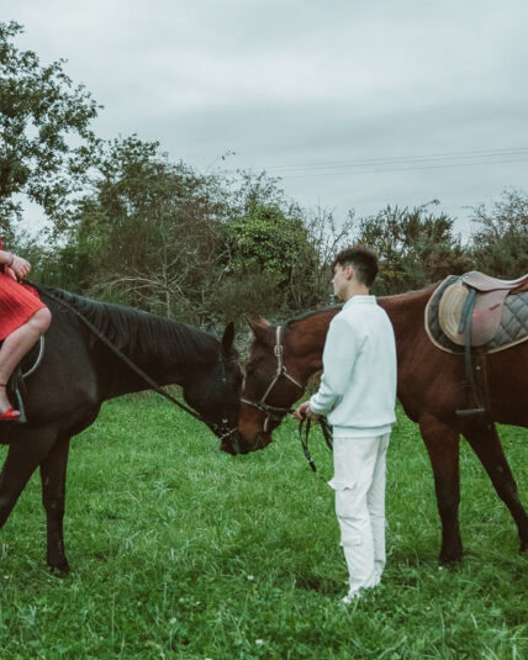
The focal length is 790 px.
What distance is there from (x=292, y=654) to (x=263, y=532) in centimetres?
245

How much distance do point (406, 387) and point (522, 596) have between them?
59.7 inches

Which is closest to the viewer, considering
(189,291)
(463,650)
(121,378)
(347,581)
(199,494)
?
(463,650)

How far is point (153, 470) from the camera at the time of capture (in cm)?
863

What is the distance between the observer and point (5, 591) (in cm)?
496

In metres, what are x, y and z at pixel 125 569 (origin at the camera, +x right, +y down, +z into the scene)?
(-0.93, 1.60, 5.42)

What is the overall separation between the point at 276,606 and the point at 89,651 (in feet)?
3.32

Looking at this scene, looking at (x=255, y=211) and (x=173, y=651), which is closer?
(x=173, y=651)

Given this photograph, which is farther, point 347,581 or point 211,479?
point 211,479

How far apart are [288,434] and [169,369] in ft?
16.4

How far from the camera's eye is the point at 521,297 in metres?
5.27

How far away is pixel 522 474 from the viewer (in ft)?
25.9

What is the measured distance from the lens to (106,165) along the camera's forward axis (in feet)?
94.2

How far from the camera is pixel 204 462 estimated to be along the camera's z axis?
9.05 m

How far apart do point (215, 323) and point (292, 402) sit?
29.2 feet

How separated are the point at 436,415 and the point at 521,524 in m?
1.07

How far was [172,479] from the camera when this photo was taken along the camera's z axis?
8.19 metres

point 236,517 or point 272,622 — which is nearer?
point 272,622

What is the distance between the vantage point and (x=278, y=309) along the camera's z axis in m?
15.2

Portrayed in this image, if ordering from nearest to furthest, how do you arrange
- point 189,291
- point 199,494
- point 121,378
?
1. point 121,378
2. point 199,494
3. point 189,291

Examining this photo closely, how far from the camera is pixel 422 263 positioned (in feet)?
47.3

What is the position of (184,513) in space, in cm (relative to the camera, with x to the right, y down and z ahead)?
(-68, 155, 682)

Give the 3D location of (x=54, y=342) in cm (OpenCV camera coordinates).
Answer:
(-144, 8, 547)
